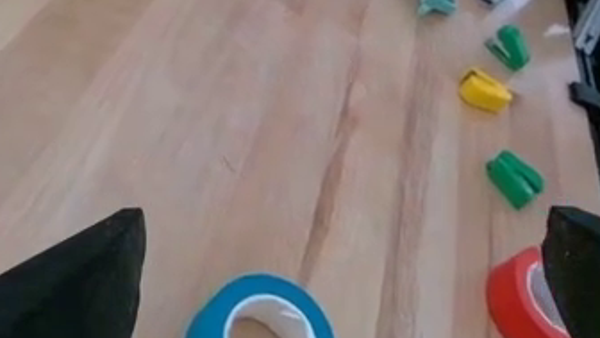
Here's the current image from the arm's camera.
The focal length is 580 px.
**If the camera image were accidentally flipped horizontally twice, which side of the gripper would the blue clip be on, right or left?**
right

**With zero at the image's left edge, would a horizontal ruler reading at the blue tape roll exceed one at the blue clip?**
no

